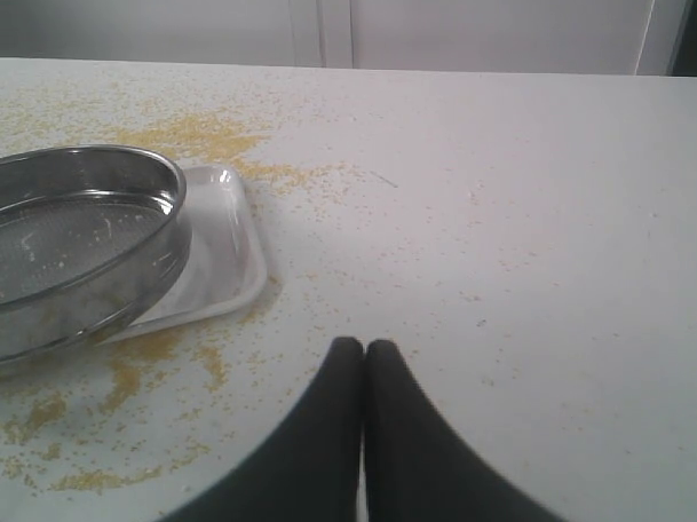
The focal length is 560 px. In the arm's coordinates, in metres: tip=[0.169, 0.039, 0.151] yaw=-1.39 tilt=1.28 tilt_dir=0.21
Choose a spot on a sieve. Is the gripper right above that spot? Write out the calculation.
Sieve: at (80, 235)
Spot straight below the gripper: below the picture
Error right in the picture ~ -0.226 m
Error up in the picture ~ 0.266 m
Picture right, in the arm's axes = (cos(yaw), sin(yaw)) = (cos(-1.39), sin(-1.39)) = (0.180, -0.984)
Picture up, in the arm's axes = (-sin(yaw), cos(yaw)) = (0.984, 0.180)
Move = error right * picture right + error up * picture up = -0.226 * (0.180, -0.984) + 0.266 * (0.984, 0.180) = (0.221, 0.270) m
Target = tip + move = (0.169, 0.039) + (0.221, 0.270) = (0.390, 0.309) m
Distance to move = sqrt(0.221**2 + 0.270**2) = 0.349 m
Lined up (within 0.02 m)? 0.349 >= 0.02, so no
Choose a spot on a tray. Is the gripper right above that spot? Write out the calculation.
Tray: at (229, 246)
Spot straight below the gripper: below the picture
Error right in the picture ~ -0.113 m
Error up in the picture ~ 0.253 m
Picture right, in the arm's axes = (cos(yaw), sin(yaw)) = (cos(-1.39), sin(-1.39)) = (0.180, -0.984)
Picture up, in the arm's axes = (-sin(yaw), cos(yaw)) = (0.984, 0.180)
Move = error right * picture right + error up * picture up = -0.113 * (0.180, -0.984) + 0.253 * (0.984, 0.180) = (0.229, 0.157) m
Target = tip + move = (0.169, 0.039) + (0.229, 0.157) = (0.398, 0.196) m
Distance to move = sqrt(0.229**2 + 0.157**2) = 0.278 m
Lined up (within 0.02 m)? 0.278 >= 0.02, so no
